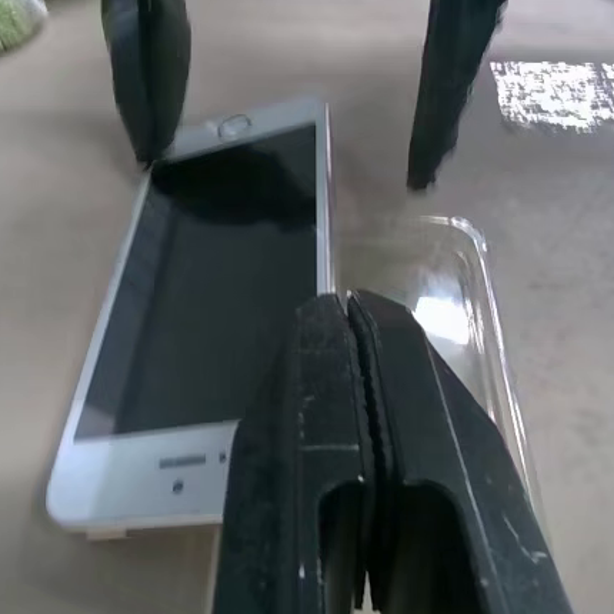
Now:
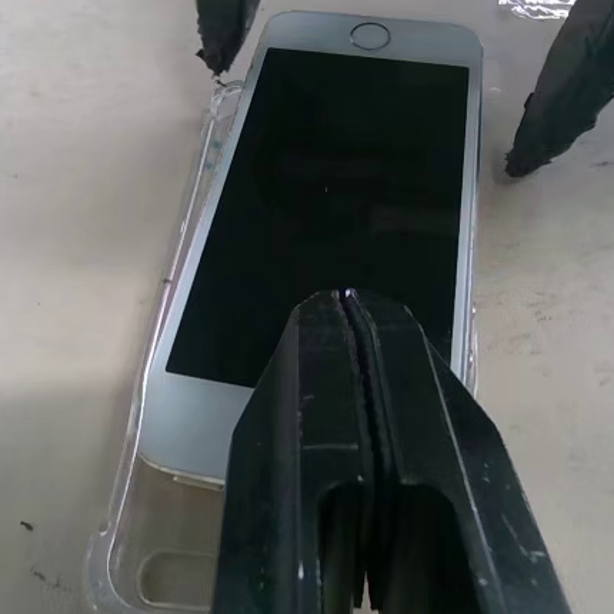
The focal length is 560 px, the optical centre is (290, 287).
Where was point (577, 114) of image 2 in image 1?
moved
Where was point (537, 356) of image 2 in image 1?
[590, 482]
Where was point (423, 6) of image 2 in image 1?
hidden
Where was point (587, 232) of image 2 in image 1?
out of view
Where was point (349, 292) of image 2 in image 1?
on the gripper
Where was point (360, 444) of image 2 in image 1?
on the gripper
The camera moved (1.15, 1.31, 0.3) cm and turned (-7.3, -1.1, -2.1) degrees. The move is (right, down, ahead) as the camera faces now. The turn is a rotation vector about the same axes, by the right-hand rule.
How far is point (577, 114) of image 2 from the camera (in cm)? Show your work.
Same point in image 1: it moved, so can't triangulate
Depth by eye ≈ 11.8 cm
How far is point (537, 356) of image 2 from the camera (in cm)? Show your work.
Same point in image 1: (590, 482)
Lens distortion: small
Without the rotation = (590, 482) rotated by (7.3, 1.1, 2.1) degrees = (587, 417)
Parallax in y = 417 - 356 = 61 px
Pixels from centre = 417 - 287 = 130 px
Depth = (focal length · move down - pixels from centre · move ahead) / parallax = (560 · 1.31 - 130 · 0.3) / 61 = (733.6 - 39) / 61 = 694.6 / 61 = 11.4 cm
